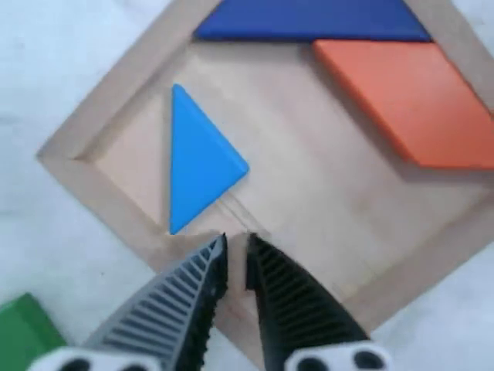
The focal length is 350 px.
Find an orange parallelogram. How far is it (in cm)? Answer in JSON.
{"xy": [409, 101], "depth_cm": 10.2}
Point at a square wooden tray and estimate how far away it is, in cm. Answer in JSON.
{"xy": [101, 193], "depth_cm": 12.1}
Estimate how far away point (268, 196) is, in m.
0.12
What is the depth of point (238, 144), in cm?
11.5
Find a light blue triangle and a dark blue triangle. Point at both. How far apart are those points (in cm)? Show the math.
Light blue triangle: at (200, 158), depth ≈ 11.1 cm
Dark blue triangle: at (309, 18), depth ≈ 9.8 cm
Difference in the image plane ≈ 5.0 cm
Depth difference = 11.1 - 9.8 = 1.3 cm
Distance = √(difference in the image plane² + depth difference²) = √(5.0² + 1.3²) = 5.2 cm
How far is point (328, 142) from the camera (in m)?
0.11
